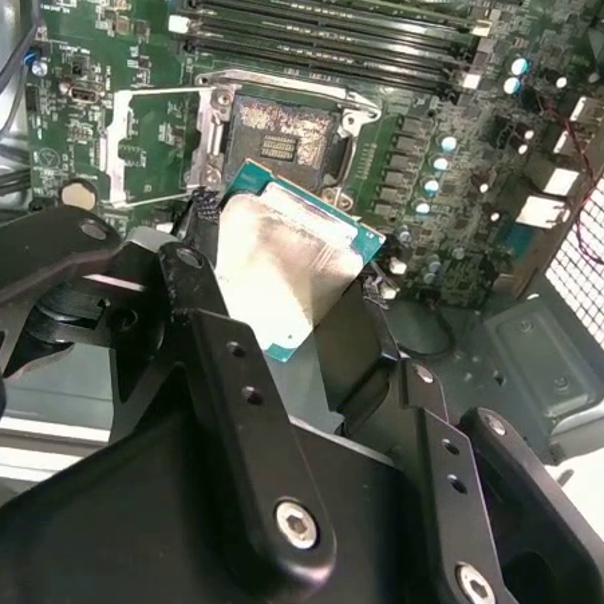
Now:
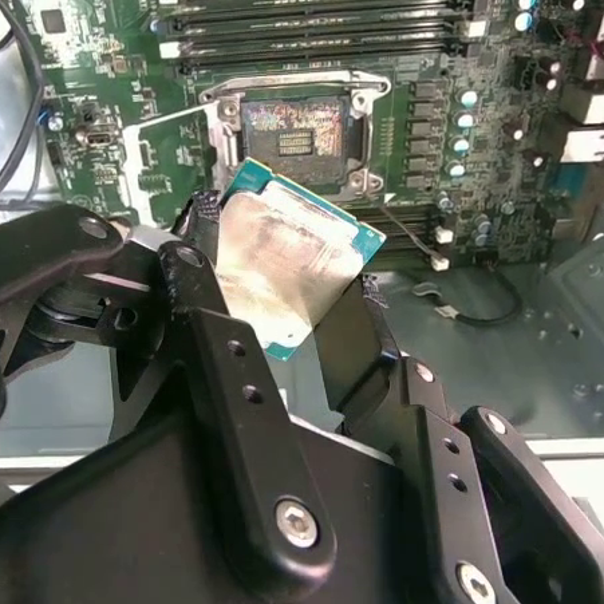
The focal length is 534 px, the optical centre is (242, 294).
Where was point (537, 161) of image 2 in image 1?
[494, 216]
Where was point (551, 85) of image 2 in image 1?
[522, 149]
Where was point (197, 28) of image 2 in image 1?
[209, 10]
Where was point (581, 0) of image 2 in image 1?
[564, 80]
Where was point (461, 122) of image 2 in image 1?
[436, 164]
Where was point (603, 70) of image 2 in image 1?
[569, 147]
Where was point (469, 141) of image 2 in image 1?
[439, 183]
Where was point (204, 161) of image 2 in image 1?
[185, 143]
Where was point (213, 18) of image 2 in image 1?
[228, 4]
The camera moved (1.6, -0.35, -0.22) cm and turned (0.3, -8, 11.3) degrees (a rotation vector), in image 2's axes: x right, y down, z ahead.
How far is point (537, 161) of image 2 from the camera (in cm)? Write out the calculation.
Same point in image 1: (494, 216)
Lens distortion: small
Corrected for the turn = (494, 216) rotated by (-0.3, 8, -11.3) degrees = (569, 154)
Shift in x = 569 − 537 = 32 px
Pixels from centre = 569 − 242 = 327 px
Depth = (focal length × move right − pixels from centre × move ahead) / shift = (534 × 1.6 − 327 × (-0.22)) / 32 = (854.4 − (-71.94)) / 32 = 926.34 / 32 = 28.9 cm
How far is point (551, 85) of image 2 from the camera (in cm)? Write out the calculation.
Same point in image 1: (522, 149)
Lens distortion: small
Corrected for the turn = (522, 149) rotated by (-0.3, 8, -11.3) degrees = (586, 76)
Shift in x = 586 − 551 = 35 px
Pixels from centre = 586 − 242 = 344 px
Depth = (focal length × move right − pixels from centre × move ahead) / shift = (534 × 1.6 − 344 × (-0.22)) / 35 = (854.4 − (-75.68)) / 35 = 930.08 / 35 = 26.6 cm
